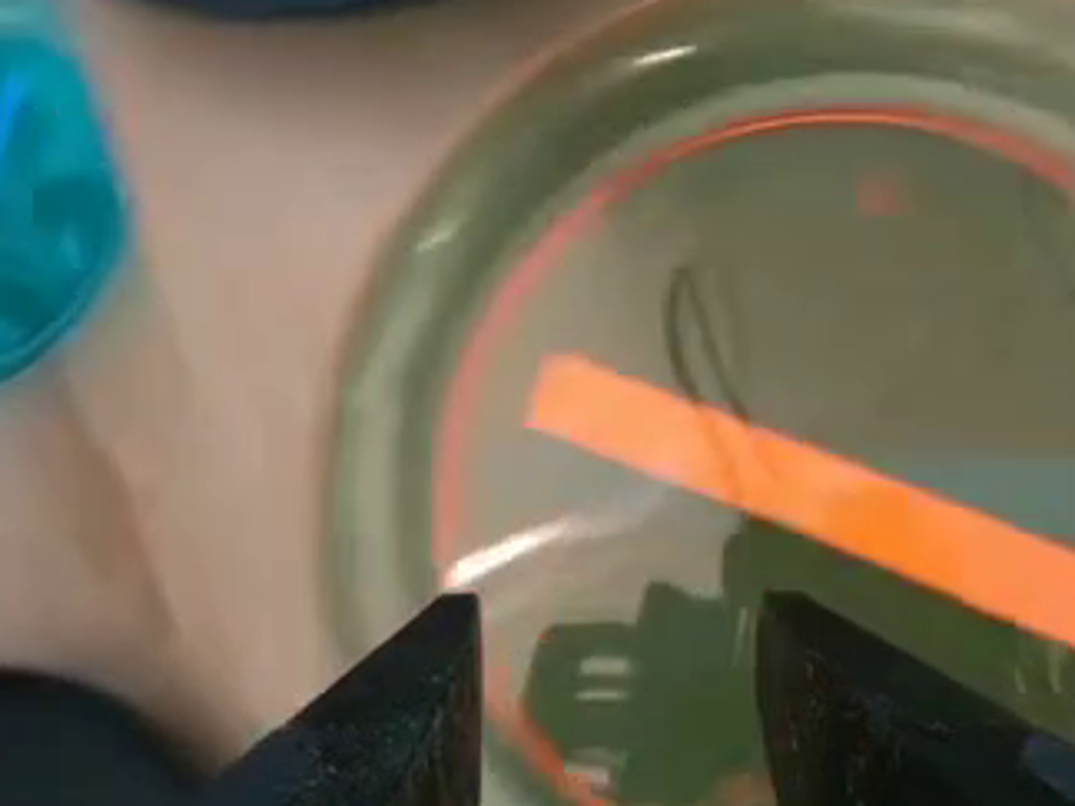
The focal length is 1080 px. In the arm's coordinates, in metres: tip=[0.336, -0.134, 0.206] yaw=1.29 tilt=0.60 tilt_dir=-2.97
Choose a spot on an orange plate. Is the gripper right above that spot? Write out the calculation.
Orange plate: at (870, 509)
Spot straight below the gripper: (710, 635)
Gap right in the image ~ 0.025 m
Gap up in the image ~ 0.020 m
Image right, in the arm's axes = (cos(yaw), sin(yaw)) = (cos(1.29), sin(1.29)) = (0.277, 0.961)
Image up, in the arm's axes = (-sin(yaw), cos(yaw)) = (-0.961, 0.277)
Move = gap right * image right + gap up * image up = 0.025 * (0.277, 0.961) + 0.020 * (-0.961, 0.277) = (-0.012, 0.030) m
Target = tip + move = (0.336, -0.134) + (-0.012, 0.030) = (0.324, -0.104) m
Length of the move = sqrt((-0.012)**2 + 0.030**2) = 0.032 m
Lined up (within 0.02 m)? 0.032 >= 0.02, so no
